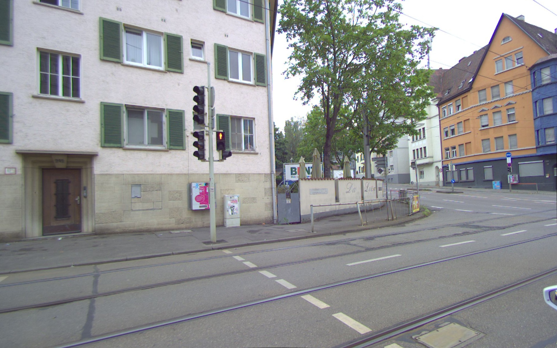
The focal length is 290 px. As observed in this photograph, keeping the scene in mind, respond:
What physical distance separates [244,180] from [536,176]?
38875 millimetres

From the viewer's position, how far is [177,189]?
11022mm

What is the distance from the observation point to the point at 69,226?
964 centimetres

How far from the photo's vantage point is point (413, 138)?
5447 centimetres

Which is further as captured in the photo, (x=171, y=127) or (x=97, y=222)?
(x=171, y=127)

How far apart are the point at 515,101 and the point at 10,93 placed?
154 feet

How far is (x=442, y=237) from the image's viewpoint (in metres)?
8.11

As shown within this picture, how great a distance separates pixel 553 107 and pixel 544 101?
1.13 metres

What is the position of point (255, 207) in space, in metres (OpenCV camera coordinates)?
(-1.12, 1.33, 12.61)

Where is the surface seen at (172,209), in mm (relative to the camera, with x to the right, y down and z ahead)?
(-4112, 1226, 10895)

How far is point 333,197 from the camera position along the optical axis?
15.4m

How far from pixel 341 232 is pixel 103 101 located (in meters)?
9.38

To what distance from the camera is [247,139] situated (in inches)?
504

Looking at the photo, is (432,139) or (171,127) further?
(432,139)

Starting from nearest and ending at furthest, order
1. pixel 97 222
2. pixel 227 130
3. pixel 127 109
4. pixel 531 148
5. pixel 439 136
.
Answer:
1. pixel 97 222
2. pixel 127 109
3. pixel 227 130
4. pixel 531 148
5. pixel 439 136

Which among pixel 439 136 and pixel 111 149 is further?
pixel 439 136

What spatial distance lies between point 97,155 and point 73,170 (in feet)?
3.23

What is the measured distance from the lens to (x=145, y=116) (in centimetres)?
1080

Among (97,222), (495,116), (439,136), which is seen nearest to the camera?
(97,222)

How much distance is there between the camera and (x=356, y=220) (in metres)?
12.3

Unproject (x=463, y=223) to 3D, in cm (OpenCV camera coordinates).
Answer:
(688, 170, 1074)

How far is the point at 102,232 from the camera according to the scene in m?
9.75

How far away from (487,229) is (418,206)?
8280 millimetres
